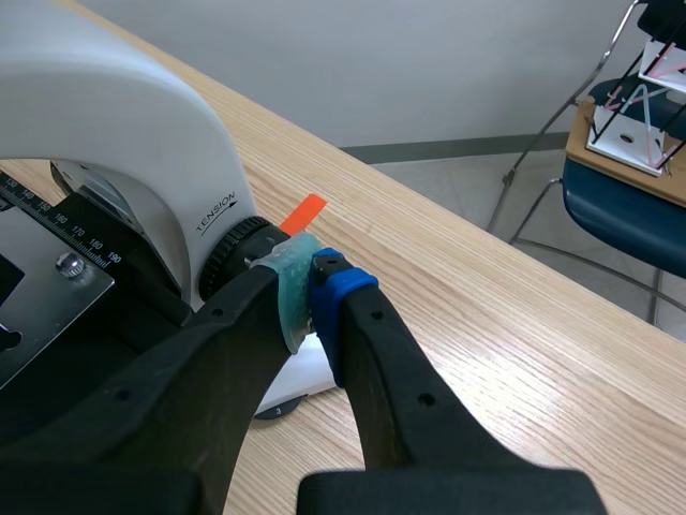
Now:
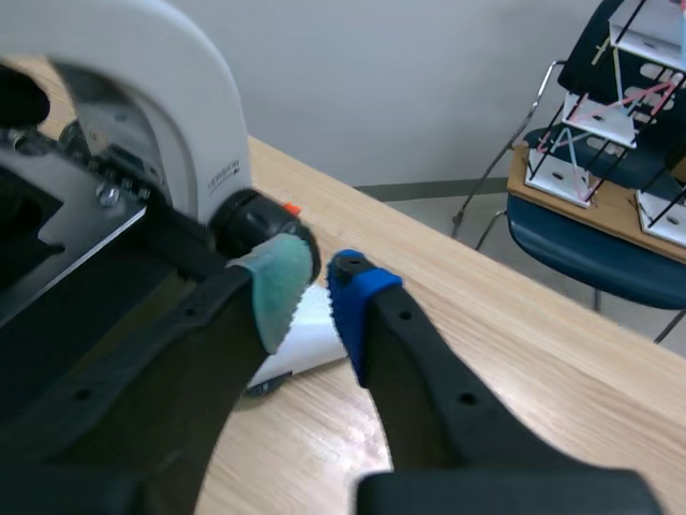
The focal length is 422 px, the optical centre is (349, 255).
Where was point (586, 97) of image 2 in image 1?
[673, 46]
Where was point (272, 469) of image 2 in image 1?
[285, 494]
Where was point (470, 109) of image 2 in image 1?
[529, 58]
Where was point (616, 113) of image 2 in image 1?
out of view
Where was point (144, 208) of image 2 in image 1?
[115, 278]
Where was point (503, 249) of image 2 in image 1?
[556, 213]
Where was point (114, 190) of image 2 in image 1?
[77, 261]
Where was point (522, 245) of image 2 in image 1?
[576, 217]
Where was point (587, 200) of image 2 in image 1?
[660, 167]
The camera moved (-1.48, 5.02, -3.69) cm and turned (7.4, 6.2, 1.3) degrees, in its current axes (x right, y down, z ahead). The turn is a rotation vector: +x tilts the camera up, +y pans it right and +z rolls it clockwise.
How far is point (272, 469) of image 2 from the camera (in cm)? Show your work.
Match in image 1: (285, 494)
Lens distortion: small
With the camera's turn undone = (285, 494) rotated by (-7.4, -6.2, -1.3) degrees = (236, 581)
Shift in y = 581 - 469 = 112 px
Pixels from centre = 581 - 255 = 326 px
Depth = (focal length · move down - pixels from centre · move ahead) / shift = (422 · 5.02 - 326 · (-3.69)) / 112 = (2118.44 - (-1202.94)) / 112 = 3321.38 / 112 = 29.7 cm
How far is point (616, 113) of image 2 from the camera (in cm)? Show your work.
Match in image 1: out of view, so can't triangulate
Depth ≈ 96.5 cm
